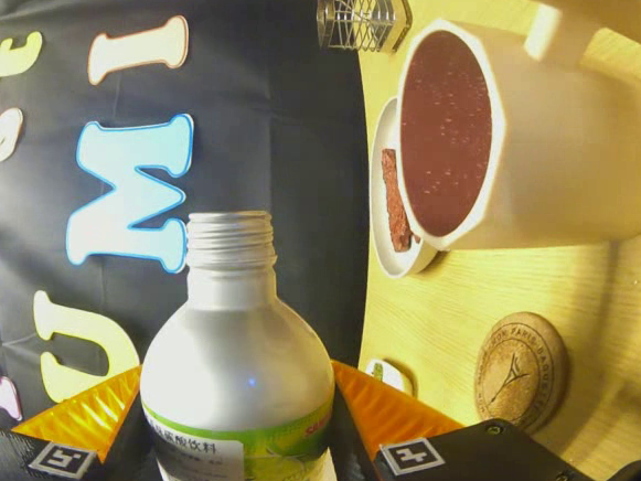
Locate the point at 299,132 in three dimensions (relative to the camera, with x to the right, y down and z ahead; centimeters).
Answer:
(-3.4, -23.1, 65.6)

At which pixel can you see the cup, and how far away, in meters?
(533,139), 0.066 meters

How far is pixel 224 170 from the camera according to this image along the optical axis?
65.3 centimetres

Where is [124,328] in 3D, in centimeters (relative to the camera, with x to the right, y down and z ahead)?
(-38.9, 21.4, 64.0)

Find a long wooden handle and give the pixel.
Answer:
[588, 7]

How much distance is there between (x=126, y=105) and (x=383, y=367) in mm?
762

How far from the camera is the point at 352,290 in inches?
25.35

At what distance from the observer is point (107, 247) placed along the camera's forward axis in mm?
647

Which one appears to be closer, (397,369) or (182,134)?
(397,369)

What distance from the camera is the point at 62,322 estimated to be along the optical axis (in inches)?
25.22

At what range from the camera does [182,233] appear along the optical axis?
0.646 meters

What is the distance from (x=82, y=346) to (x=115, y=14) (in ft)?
3.261

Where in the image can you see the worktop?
[638,294]

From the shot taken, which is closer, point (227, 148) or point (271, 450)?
point (271, 450)

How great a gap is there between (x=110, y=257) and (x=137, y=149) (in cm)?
26.7

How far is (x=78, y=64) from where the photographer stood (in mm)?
672

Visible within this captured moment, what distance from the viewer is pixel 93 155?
657 millimetres

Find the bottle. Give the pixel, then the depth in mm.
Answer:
[237, 382], 88 mm

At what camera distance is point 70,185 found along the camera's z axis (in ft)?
2.147

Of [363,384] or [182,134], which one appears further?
[182,134]

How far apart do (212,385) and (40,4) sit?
4.569ft

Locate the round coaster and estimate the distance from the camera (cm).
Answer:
[520,371], 15.2 cm

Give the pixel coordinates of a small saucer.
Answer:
(405, 263)
